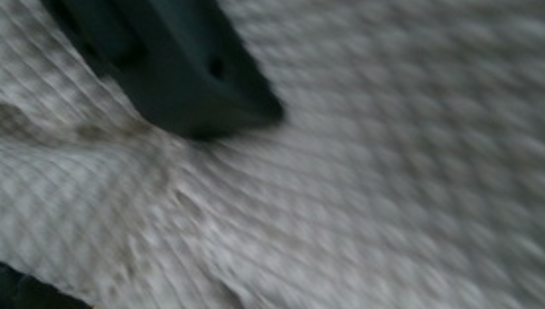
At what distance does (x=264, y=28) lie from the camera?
0.056 meters

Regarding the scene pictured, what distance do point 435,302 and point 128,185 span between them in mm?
51

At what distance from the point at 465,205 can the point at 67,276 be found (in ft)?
0.202

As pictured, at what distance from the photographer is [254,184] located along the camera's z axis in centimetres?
6.7

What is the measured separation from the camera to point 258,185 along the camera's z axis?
6.6 cm

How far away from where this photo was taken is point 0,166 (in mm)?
70

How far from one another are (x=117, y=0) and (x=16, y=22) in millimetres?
23

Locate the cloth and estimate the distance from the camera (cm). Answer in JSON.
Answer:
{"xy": [420, 180], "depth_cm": 5.6}

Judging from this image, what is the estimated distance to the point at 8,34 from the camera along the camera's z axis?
65 millimetres

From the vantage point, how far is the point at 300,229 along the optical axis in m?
0.064

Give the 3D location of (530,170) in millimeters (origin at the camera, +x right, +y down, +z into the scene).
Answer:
(28, 2, 48)

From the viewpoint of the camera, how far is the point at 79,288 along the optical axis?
0.226ft

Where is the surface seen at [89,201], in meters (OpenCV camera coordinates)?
(-0.031, 0.008, 0.069)

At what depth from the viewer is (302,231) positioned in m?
0.064
